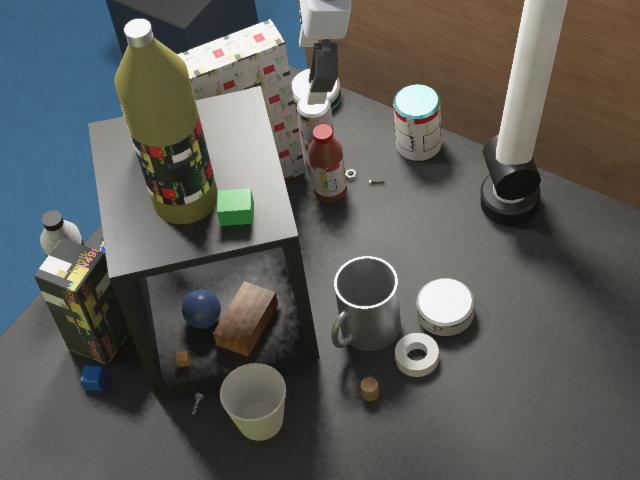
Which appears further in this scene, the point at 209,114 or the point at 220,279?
the point at 220,279

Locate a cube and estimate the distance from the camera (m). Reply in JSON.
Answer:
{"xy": [93, 378], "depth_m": 1.887}

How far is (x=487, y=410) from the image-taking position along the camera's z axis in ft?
5.996

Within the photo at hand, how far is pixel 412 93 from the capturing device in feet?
6.737

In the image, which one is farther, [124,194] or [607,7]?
[607,7]

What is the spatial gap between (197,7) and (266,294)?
62.05 inches

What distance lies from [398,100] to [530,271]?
343 mm

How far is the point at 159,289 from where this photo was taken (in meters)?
1.986

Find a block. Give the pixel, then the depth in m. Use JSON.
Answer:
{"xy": [246, 318], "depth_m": 1.899}

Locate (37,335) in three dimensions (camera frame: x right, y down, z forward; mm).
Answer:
(-432, 146, 1976)

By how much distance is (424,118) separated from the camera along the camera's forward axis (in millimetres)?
2026

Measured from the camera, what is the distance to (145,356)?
1806 mm

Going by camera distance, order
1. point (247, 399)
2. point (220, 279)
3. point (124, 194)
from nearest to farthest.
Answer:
point (124, 194), point (247, 399), point (220, 279)

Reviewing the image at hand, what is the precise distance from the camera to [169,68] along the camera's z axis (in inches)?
59.14

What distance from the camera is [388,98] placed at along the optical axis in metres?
2.444

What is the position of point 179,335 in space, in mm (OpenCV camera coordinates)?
(-210, 143, 1932)

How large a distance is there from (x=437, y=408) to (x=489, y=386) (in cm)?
8.2

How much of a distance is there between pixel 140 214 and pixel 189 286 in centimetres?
29.8

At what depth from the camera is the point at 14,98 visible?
3616 millimetres
